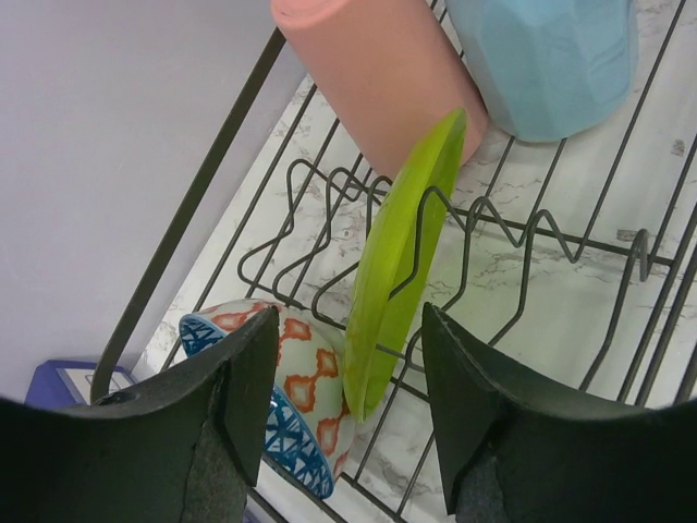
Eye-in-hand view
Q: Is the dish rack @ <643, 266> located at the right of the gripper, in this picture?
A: yes
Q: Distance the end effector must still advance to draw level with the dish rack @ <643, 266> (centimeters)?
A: 5.9 cm
